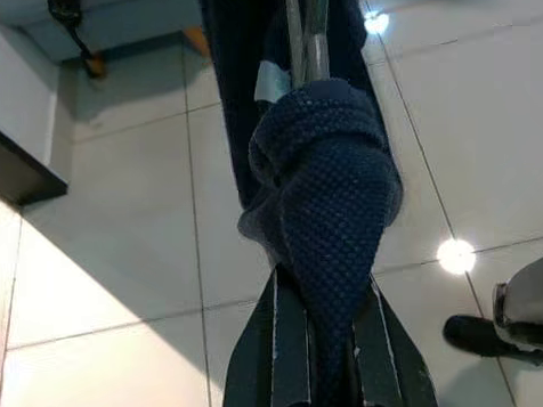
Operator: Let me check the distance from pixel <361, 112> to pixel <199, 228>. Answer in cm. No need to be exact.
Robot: ~99 centimetres
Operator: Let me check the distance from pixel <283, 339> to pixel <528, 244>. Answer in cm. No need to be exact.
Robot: ~97 centimetres
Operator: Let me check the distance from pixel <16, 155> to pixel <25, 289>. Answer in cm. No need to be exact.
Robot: ~30 centimetres
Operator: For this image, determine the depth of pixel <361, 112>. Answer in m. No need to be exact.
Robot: ~0.09 metres
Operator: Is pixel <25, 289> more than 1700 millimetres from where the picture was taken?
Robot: no
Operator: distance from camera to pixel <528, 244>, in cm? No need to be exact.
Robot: ~90 centimetres
